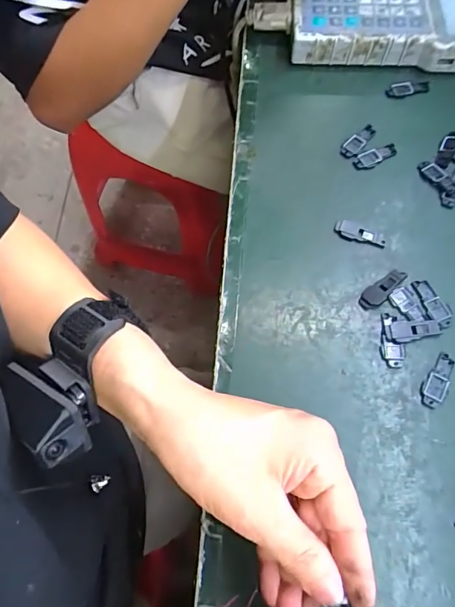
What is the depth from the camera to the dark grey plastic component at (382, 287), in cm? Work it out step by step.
Edge pixels: (398, 270), (362, 308)
Real size parallel to the image plane ≈ 3.9 cm
Apparent size = √((398 - 362)² + (308 - 270)²) = 52 px
Focal length ≈ 440 px
Depth = focal length × real size / apparent size = 440 × 3.9 / 52 = 33.0 cm
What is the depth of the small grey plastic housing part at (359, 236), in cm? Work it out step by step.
Edge pixels: (334, 225), (385, 245)
Real size parallel to the image plane ≈ 4.4 cm
Apparent size = √((385 - 334)² + (245 - 225)²) = 55 px
Depth = focal length × real size / apparent size = 440 × 4.4 / 55 = 35.2 cm
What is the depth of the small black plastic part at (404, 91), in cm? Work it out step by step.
Edge pixels: (385, 93), (429, 85)
Real size parallel to the image plane ≈ 4.2 cm
Apparent size = √((429 - 385)² + (93 - 85)²) = 45 px
Depth = focal length × real size / apparent size = 440 × 4.2 / 45 = 41.1 cm
